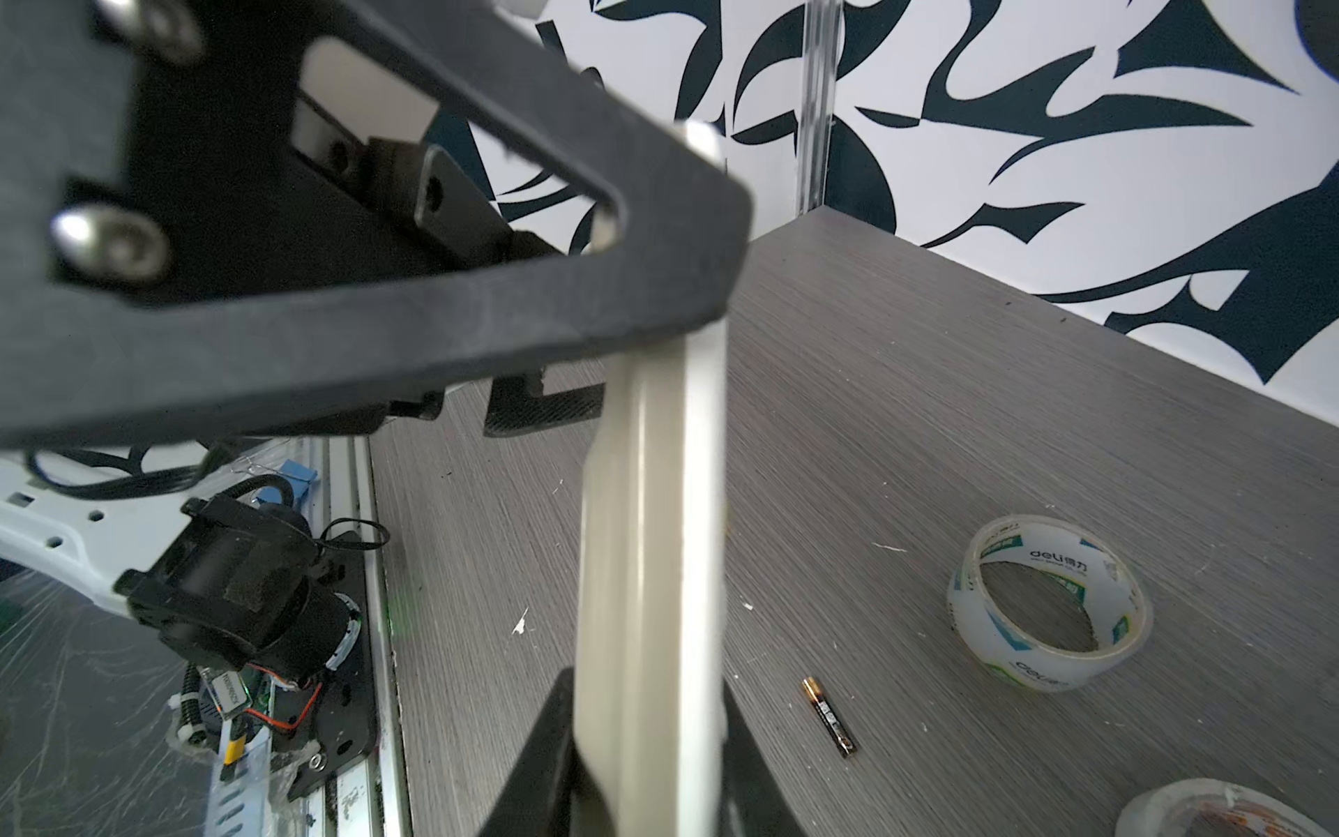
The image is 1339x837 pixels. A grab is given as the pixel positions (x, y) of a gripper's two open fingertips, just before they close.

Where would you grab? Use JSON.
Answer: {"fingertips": [[948, 543], [992, 577]]}

